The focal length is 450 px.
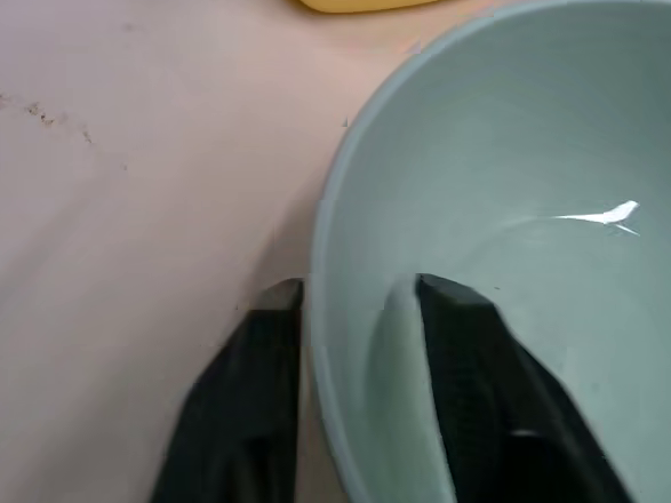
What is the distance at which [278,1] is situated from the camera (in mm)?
166

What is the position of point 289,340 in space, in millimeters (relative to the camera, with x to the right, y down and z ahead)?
(-7, 13, 69)

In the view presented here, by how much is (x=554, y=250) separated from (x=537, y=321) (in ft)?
0.066

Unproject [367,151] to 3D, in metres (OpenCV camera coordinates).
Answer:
(0.005, -0.017, 0.077)

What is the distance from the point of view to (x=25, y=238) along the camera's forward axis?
11.5cm

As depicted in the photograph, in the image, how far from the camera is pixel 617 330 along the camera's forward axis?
0.116 m

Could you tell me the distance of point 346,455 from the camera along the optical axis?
6.6 cm

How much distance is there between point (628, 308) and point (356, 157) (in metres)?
0.092

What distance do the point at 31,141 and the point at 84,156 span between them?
15 mm

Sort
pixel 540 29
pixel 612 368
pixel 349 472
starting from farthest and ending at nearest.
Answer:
pixel 612 368
pixel 540 29
pixel 349 472

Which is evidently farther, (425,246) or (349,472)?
(425,246)

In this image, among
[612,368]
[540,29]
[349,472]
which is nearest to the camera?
[349,472]

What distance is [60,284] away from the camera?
0.112 meters

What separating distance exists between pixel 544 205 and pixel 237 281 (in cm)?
8.4

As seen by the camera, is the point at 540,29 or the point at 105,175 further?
the point at 105,175

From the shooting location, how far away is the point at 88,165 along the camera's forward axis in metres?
0.127

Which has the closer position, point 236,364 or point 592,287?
point 236,364

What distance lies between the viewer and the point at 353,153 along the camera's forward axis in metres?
0.072

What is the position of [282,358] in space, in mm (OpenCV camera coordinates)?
(-8, 16, 66)

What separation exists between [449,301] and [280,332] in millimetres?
30

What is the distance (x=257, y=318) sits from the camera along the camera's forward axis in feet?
0.235

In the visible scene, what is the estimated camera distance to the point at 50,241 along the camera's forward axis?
11.6cm
